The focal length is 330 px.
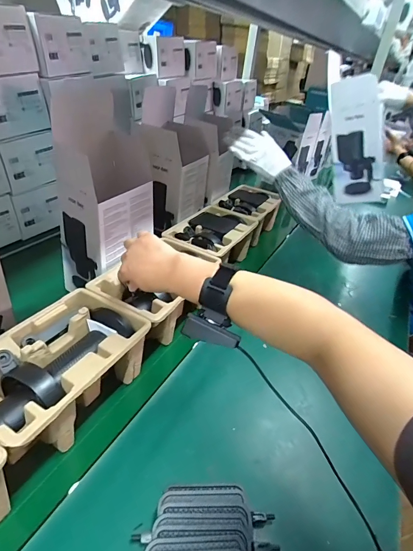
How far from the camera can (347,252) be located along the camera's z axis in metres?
0.668

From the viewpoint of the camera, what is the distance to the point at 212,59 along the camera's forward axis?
1.287 metres

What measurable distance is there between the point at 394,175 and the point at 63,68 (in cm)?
206.1

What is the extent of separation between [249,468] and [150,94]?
0.741 m

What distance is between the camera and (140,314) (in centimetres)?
50.1

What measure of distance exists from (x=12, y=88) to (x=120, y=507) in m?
0.801

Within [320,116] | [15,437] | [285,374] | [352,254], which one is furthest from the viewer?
[320,116]

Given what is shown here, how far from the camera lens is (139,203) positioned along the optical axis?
0.615m

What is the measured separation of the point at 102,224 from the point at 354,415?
0.444 meters

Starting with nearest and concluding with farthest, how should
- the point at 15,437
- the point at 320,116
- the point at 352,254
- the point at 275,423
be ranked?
the point at 15,437 < the point at 275,423 < the point at 352,254 < the point at 320,116

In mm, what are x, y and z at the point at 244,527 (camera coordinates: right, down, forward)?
(40, 265, 351)

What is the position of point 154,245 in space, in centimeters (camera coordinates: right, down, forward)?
(-7.0, -4.0, 44.4)

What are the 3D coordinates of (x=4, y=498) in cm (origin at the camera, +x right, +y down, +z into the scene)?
(-21.4, 23.5, 35.3)

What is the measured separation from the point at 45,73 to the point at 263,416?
84.3 cm

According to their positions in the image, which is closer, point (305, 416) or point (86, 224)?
point (305, 416)

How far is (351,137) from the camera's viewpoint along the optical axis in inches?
34.65

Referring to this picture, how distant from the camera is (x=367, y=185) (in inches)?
35.57

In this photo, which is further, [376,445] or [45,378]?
[45,378]

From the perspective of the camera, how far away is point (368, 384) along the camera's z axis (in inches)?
11.96

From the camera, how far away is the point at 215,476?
1.423 feet

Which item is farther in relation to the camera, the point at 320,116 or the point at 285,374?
the point at 320,116

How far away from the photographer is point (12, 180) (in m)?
0.749

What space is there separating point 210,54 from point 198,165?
74.7 cm
